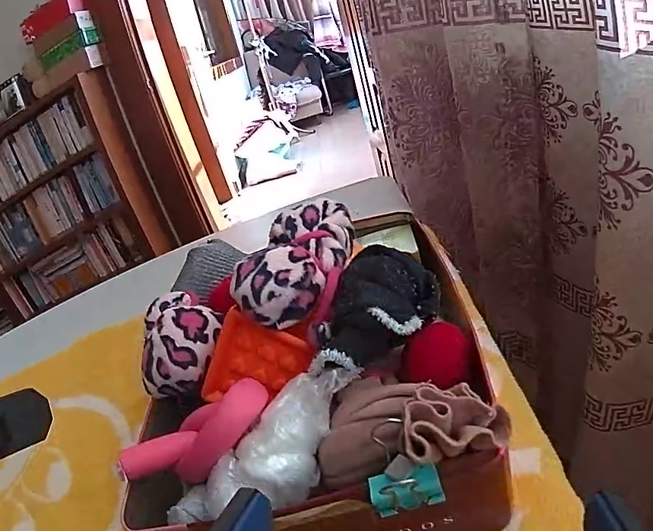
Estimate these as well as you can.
[request] is pixel (451, 42) behind pixel (307, 440) depth-wise
Reply YES or NO.
[reply] YES
[request] For this image, is the camera closer to pixel (542, 348) or not, when compared with pixel (223, 128)? Reply YES or NO.
[reply] YES
[request] What's the spatial distance between pixel (148, 36) and pixel (186, 395)? Give it in cm.
[reply] 182.6 centimeters
[request] distance camera pixel (186, 395)
Give it in cm.
[reply] 24.8 centimeters
[request] At what distance from the camera does pixel (55, 175) appear? Give it in cm.
[reply] 155.7 centimeters
